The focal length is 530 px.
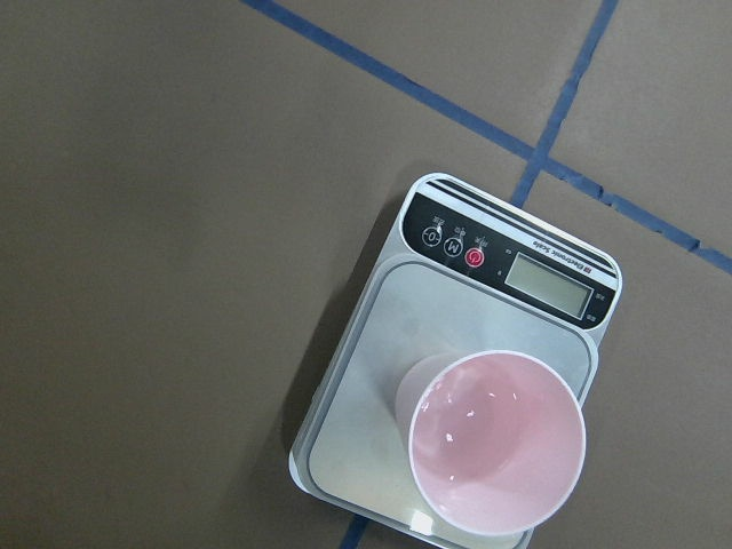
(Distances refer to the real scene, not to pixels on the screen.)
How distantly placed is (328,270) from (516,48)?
190mm

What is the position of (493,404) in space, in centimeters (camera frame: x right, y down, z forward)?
(7.5, 7.4, 31.3)

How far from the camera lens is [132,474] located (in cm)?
31.3

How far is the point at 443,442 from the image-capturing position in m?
0.31

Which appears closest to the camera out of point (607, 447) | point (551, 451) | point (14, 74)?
point (551, 451)

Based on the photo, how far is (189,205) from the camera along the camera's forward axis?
1.051 ft

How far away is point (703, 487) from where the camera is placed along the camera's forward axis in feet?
1.18

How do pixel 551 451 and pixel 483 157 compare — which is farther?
pixel 483 157

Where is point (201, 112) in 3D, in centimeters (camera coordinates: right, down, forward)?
(-10.0, -10.0, 32.2)

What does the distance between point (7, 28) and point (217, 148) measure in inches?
5.45

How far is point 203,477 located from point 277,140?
0.21 m

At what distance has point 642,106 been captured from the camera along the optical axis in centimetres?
35.8

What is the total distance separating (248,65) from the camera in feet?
1.07

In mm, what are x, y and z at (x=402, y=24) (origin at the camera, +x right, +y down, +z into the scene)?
(23, -161, 338)

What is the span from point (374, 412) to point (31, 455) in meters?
0.20

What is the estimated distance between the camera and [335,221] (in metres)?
0.33

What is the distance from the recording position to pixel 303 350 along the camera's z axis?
0.33 meters

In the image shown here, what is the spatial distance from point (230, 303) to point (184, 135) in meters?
0.10

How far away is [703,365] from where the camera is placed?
0.36 meters

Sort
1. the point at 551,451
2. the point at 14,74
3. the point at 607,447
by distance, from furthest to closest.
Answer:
the point at 607,447, the point at 14,74, the point at 551,451

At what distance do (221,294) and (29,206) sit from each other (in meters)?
0.12

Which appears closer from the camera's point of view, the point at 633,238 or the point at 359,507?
the point at 359,507
